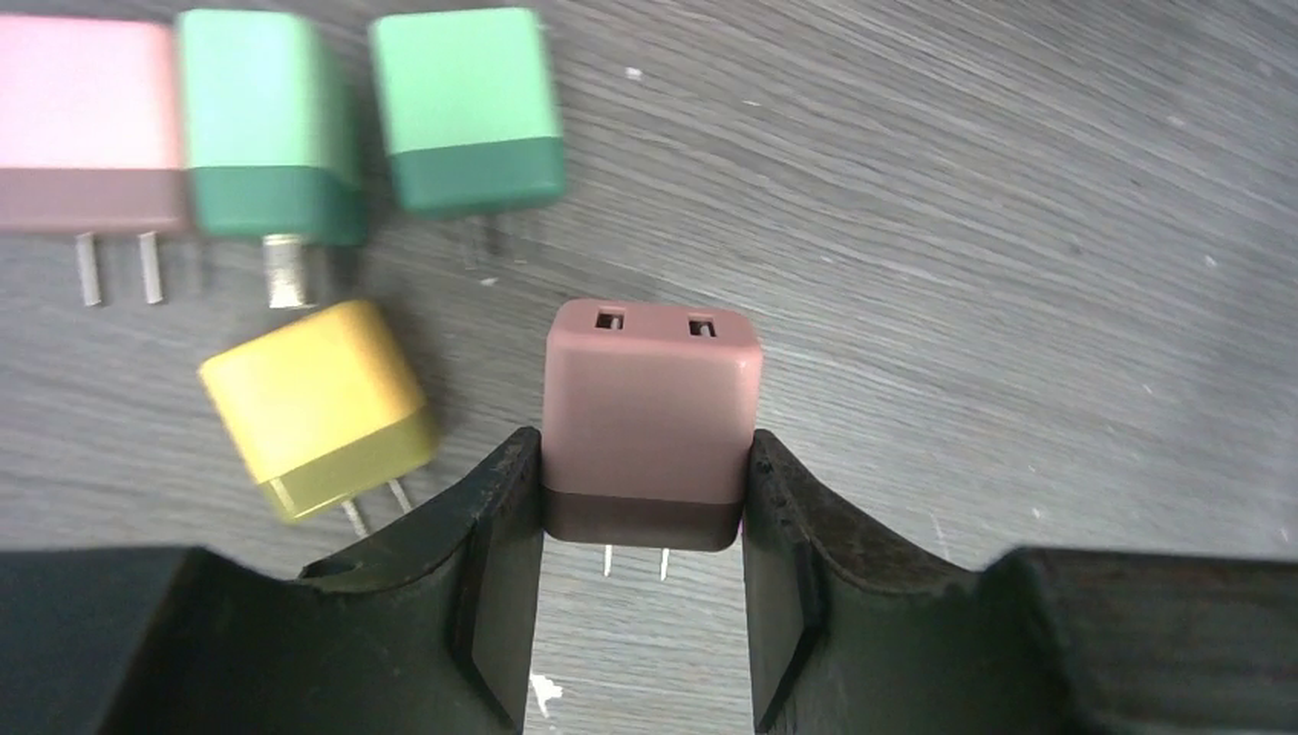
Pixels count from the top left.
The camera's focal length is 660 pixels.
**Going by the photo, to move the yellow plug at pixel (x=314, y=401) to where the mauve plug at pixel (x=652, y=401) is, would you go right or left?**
right

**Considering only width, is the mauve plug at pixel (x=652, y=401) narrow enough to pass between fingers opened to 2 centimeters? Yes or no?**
no

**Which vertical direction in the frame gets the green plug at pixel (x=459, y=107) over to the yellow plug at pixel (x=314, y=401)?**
down

